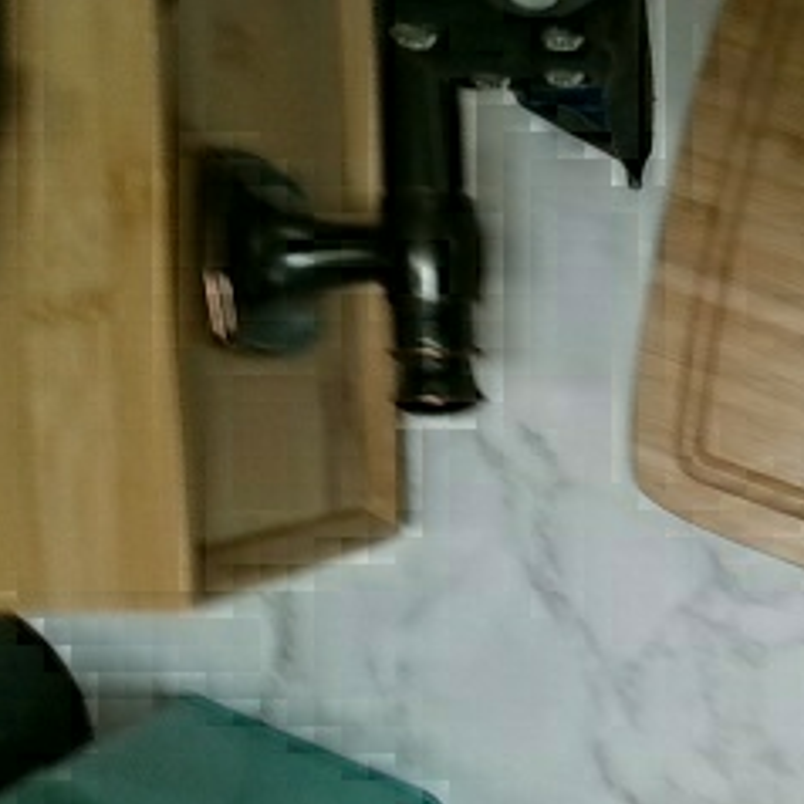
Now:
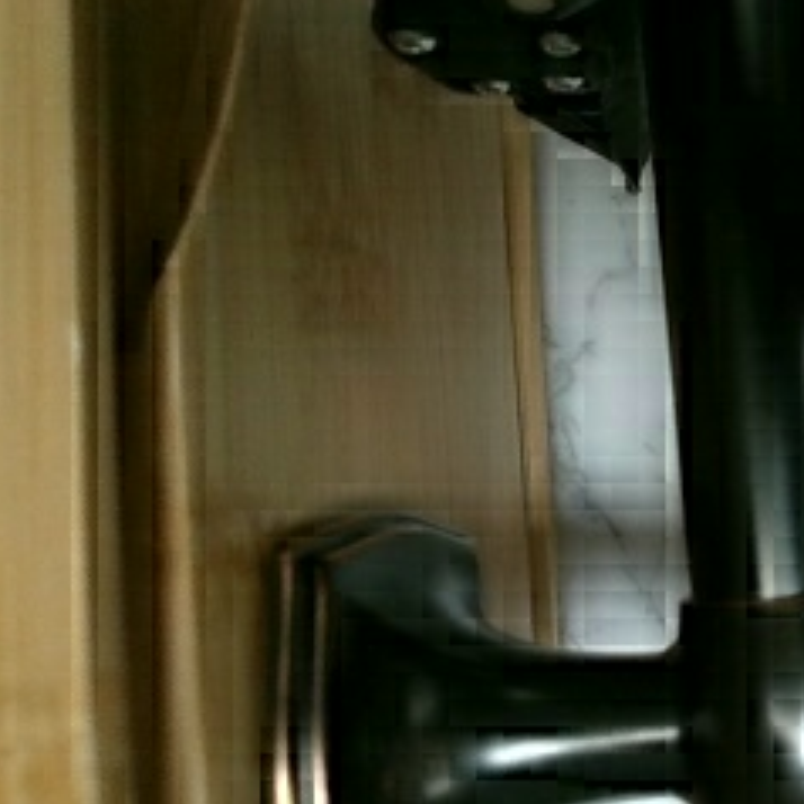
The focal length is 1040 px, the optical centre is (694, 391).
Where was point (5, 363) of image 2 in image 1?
[124, 52]
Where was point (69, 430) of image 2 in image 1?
[148, 76]
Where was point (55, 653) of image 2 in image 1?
[145, 151]
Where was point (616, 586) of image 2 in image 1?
hidden
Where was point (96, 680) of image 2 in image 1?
[158, 162]
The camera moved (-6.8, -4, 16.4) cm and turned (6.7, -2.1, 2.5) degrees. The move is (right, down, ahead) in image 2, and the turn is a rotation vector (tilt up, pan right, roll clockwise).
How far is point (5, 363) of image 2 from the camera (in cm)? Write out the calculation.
Match in image 1: (124, 52)
Lens distortion: small
Without the rotation = (124, 52) rotated by (-6.7, 2.1, -2.5) degrees = (177, 210)
Shift in x = 177 - 5 = 172 px
Pixels from centre = 177 - 694 = -517 px
Depth = (focal length * move right - pixels from centre * move ahead) / shift = (1040 * (-6.8) - (-517) * 16.4) / 172 = (-7072 - (-8478.8)) / 172 = 1406.8 / 172 = 8.2 cm
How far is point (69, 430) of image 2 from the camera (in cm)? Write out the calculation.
Match in image 1: (148, 76)
Lens distortion: small
Without the rotation = (148, 76) rotated by (-6.7, 2.1, -2.5) degrees = (199, 231)
Shift in y = 231 - 430 = -199 px
Pixels from centre = 231 - 391 = -160 px
Depth = (focal length * move down - pixels from centre * move ahead) / shift = (1040 * (-4) - (-160) * 16.4) / (-199) = (-4160 - (-2624)) / (-199) = -1536 / (-199) = 7.7 cm
